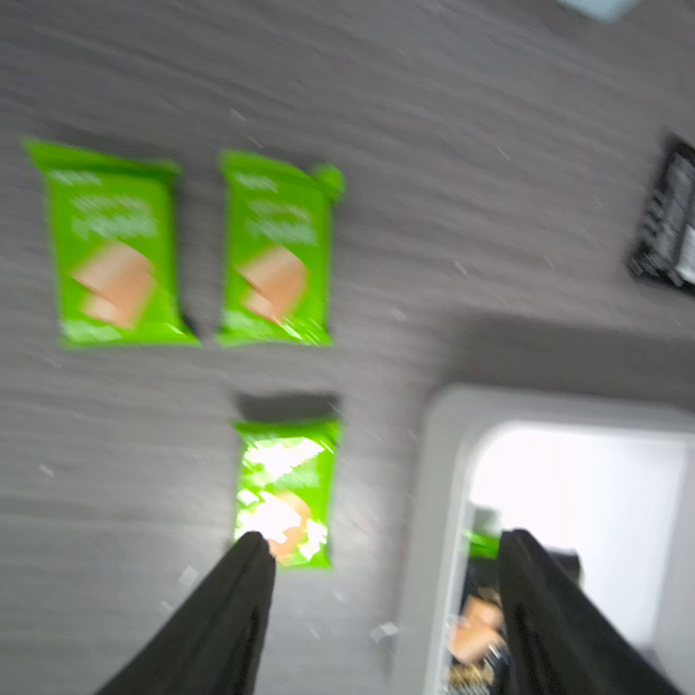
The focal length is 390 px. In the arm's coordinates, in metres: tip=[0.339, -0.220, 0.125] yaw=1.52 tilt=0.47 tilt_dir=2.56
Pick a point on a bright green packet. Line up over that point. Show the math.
Bright green packet: at (288, 457)
Going straight down, the gripper lands at: (321, 434)
Offset right in the picture: about -0.016 m
Offset up in the picture: about -0.009 m
Picture right, in the arm's axes = (cos(yaw), sin(yaw)) = (cos(1.52), sin(1.52)) = (0.051, 0.999)
Picture up, in the arm's axes = (-sin(yaw), cos(yaw)) = (-0.999, 0.051)
Move = offset right * picture right + offset up * picture up = -0.016 * (0.051, 0.999) + (-0.009) * (-0.999, 0.051) = (0.008, -0.016) m
New position = tip + move = (0.339, -0.220) + (0.008, -0.016) = (0.347, -0.236) m
Length of the move = sqrt(0.008^2 + (-0.016)^2) = 0.018 m
Already lined up (within 0.02 m)? 0.018 < 0.02, so yes
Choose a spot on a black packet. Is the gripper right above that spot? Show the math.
Black packet: at (690, 201)
Going straight down, the gripper lands at: (321, 434)
Offset right in the picture: about 0.221 m
Offset up in the picture: about 0.118 m
Picture right, in the arm's axes = (cos(yaw), sin(yaw)) = (cos(1.52), sin(1.52)) = (0.051, 0.999)
Picture up, in the arm's axes = (-sin(yaw), cos(yaw)) = (-0.999, 0.051)
Move = offset right * picture right + offset up * picture up = 0.221 * (0.051, 0.999) + 0.118 * (-0.999, 0.051) = (-0.107, 0.227) m
New position = tip + move = (0.339, -0.220) + (-0.107, 0.227) = (0.232, 0.007) m
Length of the move = sqrt((-0.107)^2 + 0.227^2) = 0.251 m
Lined up (within 0.02 m)? 0.251 >= 0.02, so no
